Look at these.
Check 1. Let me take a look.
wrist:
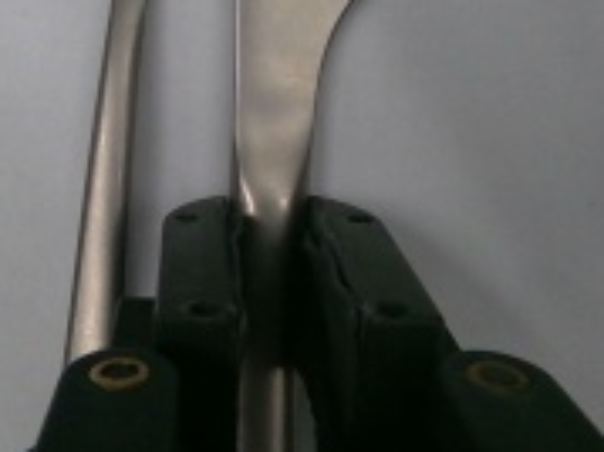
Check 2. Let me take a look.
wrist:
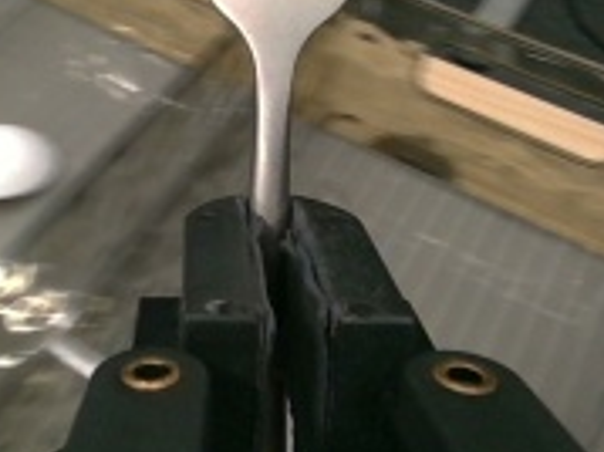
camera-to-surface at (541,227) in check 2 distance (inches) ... 13
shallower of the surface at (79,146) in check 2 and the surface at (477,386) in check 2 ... surface at (477,386) in check 2
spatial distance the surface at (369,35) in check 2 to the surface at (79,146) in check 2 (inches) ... 5
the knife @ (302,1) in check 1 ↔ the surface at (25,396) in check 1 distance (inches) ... 3
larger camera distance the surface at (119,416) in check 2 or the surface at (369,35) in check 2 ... surface at (369,35) in check 2
